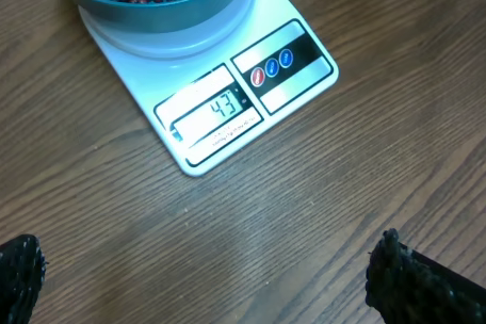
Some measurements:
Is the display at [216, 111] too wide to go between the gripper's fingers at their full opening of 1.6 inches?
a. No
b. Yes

a

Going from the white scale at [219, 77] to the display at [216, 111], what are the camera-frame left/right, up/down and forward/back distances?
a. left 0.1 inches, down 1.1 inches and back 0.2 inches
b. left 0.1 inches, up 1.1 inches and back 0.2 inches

a

